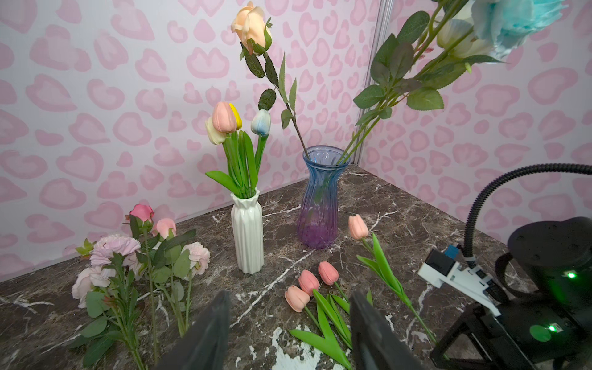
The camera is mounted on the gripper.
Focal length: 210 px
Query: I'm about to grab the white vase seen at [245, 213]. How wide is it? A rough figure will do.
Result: 6 cm
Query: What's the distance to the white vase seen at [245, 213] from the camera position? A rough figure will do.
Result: 38 cm
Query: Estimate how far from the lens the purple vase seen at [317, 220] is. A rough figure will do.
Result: 48 cm
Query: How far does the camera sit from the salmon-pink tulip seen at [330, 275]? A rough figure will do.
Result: 42 cm
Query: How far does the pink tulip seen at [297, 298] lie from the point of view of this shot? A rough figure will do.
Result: 38 cm
